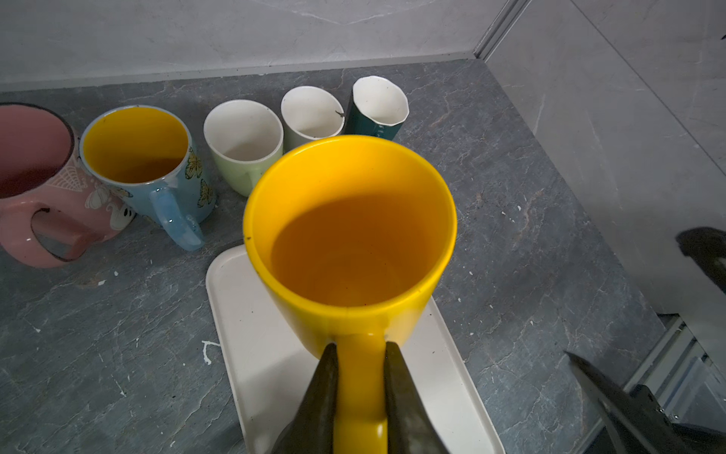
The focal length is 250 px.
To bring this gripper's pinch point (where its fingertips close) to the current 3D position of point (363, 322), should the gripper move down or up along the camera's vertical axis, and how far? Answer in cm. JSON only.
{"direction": "up", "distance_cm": 2.1}

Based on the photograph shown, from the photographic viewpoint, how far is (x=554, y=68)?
1.990ft

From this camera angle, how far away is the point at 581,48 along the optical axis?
55.6 centimetres

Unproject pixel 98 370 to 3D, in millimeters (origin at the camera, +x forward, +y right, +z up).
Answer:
(256, -267, -147)

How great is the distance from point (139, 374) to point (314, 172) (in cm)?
30.7

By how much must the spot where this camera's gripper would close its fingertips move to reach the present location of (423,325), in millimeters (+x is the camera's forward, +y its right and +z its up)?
(271, 88, -97)

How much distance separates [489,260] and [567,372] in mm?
198

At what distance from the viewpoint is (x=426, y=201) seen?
0.11m

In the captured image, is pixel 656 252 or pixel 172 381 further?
pixel 656 252

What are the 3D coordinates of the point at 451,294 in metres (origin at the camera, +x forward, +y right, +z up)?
(0.401, 0.139, -0.117)

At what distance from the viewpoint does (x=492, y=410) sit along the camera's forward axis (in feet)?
1.16

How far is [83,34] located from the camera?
1.106ft

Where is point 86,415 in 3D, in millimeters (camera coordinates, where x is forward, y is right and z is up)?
(243, -264, -179)

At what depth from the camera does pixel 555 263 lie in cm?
49.0

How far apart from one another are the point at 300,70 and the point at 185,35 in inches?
7.14

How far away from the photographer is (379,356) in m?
0.08

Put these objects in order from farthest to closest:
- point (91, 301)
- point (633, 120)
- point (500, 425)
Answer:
point (633, 120) → point (500, 425) → point (91, 301)

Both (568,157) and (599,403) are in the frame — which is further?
(568,157)

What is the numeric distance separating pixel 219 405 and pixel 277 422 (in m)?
0.07

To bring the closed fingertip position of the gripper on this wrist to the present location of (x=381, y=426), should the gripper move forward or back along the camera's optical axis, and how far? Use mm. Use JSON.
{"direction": "back", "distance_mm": 36}

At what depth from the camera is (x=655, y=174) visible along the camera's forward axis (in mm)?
510

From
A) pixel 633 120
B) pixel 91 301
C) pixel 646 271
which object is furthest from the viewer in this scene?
pixel 646 271

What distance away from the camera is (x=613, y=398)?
4.13 inches

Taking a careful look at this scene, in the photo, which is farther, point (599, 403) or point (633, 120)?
point (633, 120)

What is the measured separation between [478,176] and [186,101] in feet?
1.74

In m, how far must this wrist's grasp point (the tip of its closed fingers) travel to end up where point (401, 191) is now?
0.07

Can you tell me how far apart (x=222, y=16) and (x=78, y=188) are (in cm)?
31.1
